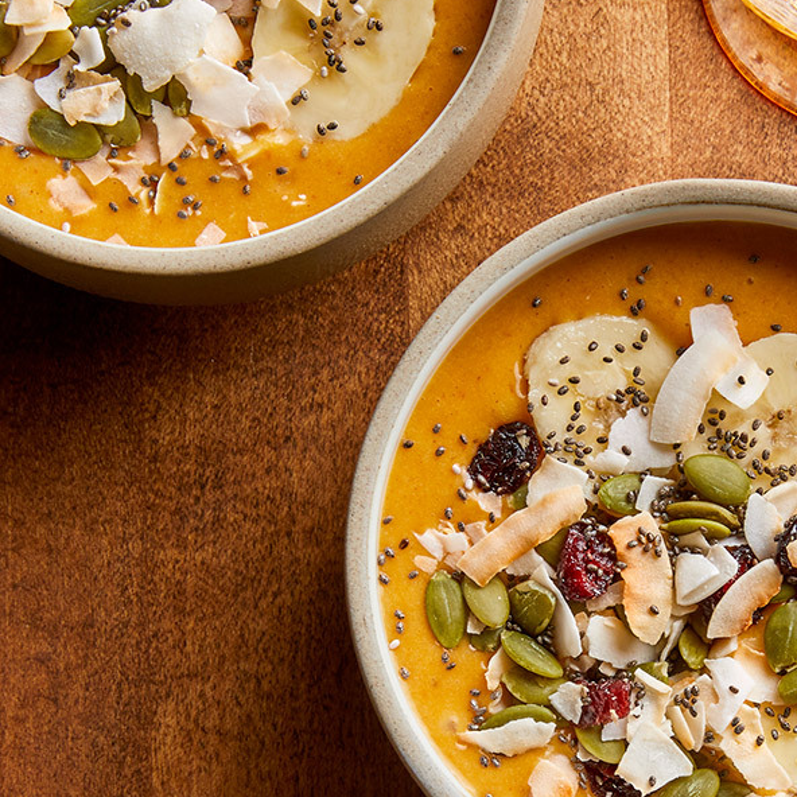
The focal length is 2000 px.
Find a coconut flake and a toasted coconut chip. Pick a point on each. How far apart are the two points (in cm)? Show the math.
Coconut flake: pixel (521, 535), depth ≈ 38.3 cm
Toasted coconut chip: pixel (696, 374), depth ≈ 38.6 cm
Gap in the image plane ≈ 4.5 cm
Depth gap = 38.6 − 38.3 = 0.3 cm
Straight-line distance = √(gap in the image plane² + depth gap²) = √(4.5² + 0.3²) = 4.5 cm
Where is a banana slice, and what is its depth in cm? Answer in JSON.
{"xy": [357, 30], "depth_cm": 39.7}
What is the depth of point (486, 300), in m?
0.381
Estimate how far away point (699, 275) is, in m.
0.395
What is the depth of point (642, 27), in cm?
42.6
